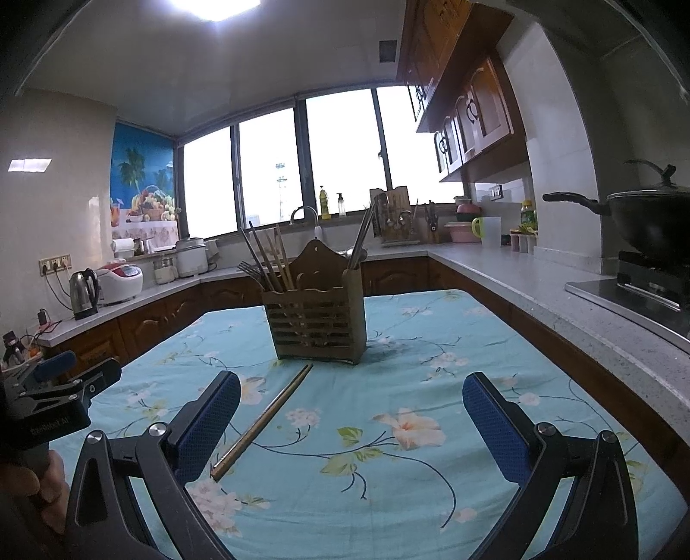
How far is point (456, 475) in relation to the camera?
16.2cm

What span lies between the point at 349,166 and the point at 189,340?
189.2 cm

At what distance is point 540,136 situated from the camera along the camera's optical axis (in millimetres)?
579

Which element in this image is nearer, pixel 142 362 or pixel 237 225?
pixel 142 362

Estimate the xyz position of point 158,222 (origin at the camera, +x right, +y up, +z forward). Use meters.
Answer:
(-1.704, 0.655, 1.844)

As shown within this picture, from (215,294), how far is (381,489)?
1653 mm

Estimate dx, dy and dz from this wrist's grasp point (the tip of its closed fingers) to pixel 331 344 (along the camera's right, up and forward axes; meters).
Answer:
(-0.029, -0.036, 0.263)

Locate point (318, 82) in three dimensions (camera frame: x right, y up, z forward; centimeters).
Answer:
(-26.3, 178.9, 168.5)

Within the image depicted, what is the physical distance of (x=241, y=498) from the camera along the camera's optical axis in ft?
0.516

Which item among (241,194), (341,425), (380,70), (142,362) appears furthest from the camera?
(241,194)

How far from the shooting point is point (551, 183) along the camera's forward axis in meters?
0.601

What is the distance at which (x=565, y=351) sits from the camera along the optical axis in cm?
27.7

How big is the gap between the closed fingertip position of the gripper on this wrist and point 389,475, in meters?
0.124

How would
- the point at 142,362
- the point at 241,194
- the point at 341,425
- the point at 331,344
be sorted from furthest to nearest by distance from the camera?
the point at 241,194 > the point at 142,362 > the point at 331,344 > the point at 341,425

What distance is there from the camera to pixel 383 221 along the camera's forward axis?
66.85 inches

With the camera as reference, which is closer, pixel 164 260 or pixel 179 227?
pixel 164 260

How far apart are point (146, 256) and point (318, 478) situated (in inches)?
82.04

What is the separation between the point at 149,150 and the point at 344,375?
2.612 m

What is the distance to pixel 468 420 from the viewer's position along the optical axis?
0.732ft

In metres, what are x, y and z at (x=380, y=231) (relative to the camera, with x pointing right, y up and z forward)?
(0.201, 0.426, 1.722)

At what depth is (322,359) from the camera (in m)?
0.404

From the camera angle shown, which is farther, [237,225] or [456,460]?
[237,225]

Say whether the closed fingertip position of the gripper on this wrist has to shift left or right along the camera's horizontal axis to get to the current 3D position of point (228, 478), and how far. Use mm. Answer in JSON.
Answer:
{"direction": "left", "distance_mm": 110}

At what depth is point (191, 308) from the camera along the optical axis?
57.01 inches

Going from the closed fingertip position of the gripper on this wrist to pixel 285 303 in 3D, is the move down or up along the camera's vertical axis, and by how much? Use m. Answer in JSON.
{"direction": "up", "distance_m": 0.025}

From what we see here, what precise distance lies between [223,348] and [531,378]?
1.746 ft

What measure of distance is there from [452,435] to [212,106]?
2.657 meters
